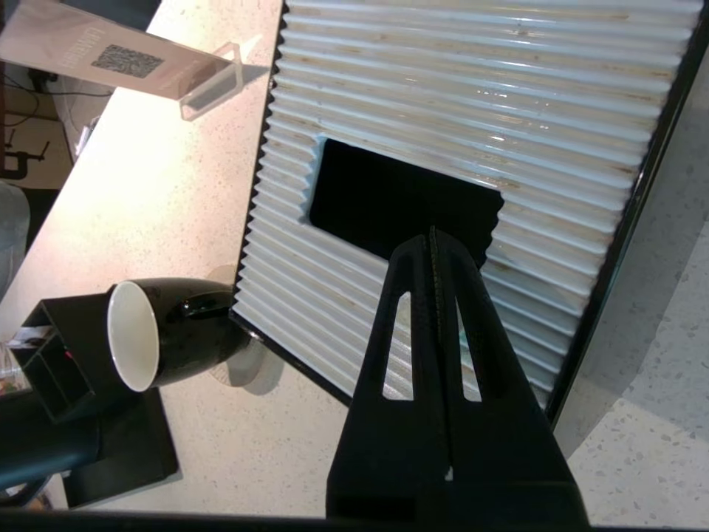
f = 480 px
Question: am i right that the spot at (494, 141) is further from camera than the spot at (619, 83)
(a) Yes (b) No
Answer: a

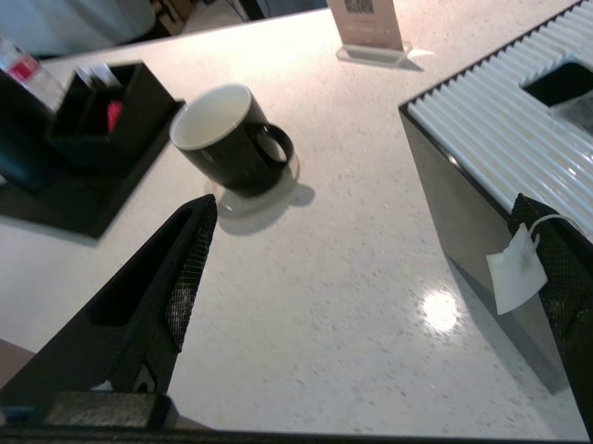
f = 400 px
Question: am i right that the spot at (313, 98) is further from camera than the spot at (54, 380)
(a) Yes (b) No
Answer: a

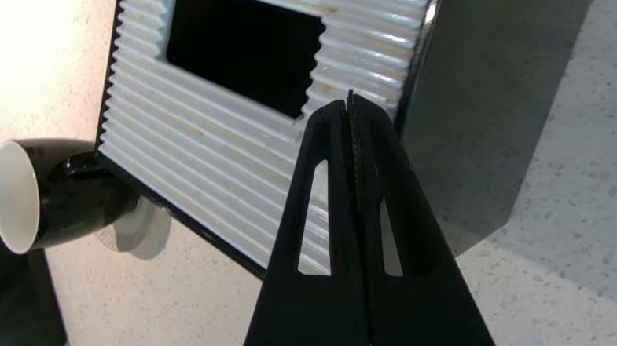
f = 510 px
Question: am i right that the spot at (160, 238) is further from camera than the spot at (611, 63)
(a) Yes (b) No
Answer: a

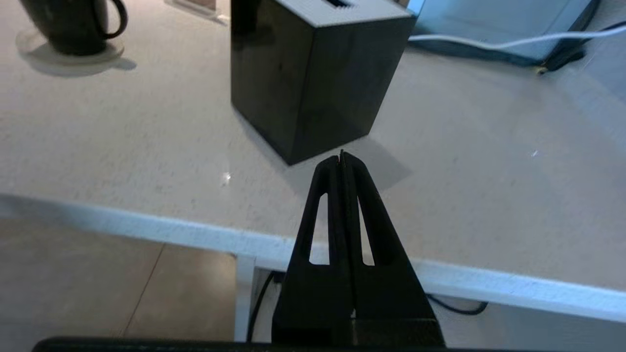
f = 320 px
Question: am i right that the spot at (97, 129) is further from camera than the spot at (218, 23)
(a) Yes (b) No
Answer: b

